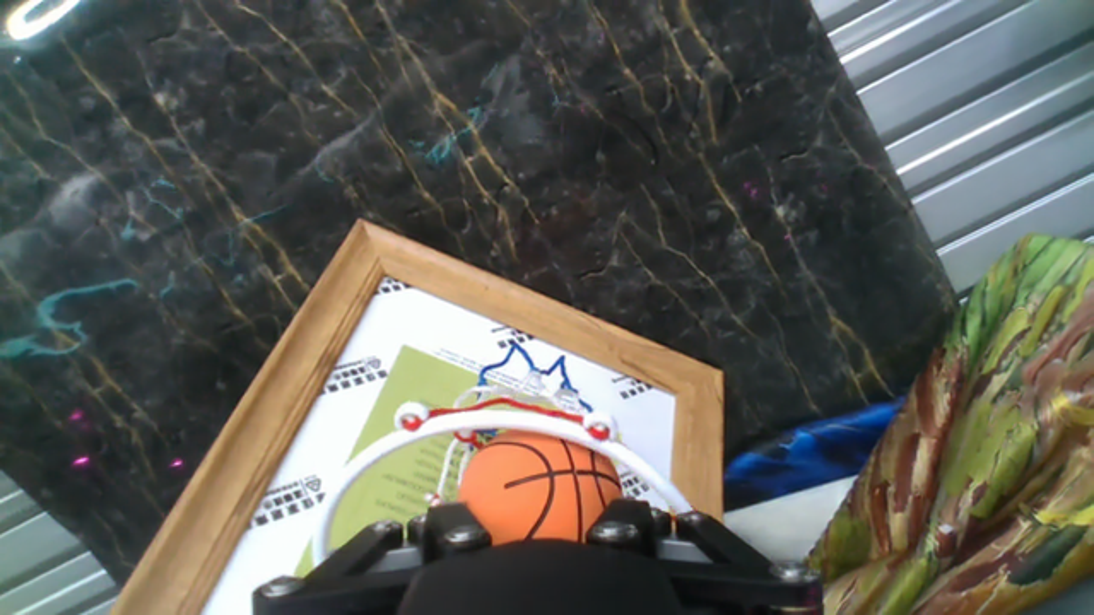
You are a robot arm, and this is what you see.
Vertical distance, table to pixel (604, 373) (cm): 2
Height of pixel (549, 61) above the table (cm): 0
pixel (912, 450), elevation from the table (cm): 2
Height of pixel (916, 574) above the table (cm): 8
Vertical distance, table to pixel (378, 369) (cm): 8
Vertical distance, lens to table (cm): 49
